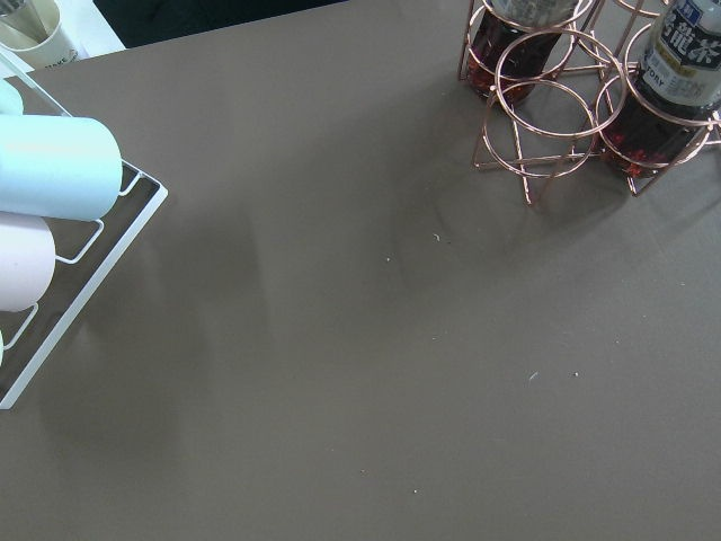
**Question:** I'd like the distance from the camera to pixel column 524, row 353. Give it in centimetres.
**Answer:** 41.7 cm.

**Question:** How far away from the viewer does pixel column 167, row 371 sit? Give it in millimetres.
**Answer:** 430 mm.

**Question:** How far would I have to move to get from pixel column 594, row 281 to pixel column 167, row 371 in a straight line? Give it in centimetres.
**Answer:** 35.8 cm.

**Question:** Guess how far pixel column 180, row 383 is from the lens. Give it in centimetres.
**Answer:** 42.7 cm.

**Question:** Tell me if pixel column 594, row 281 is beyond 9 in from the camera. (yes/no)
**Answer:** Yes.

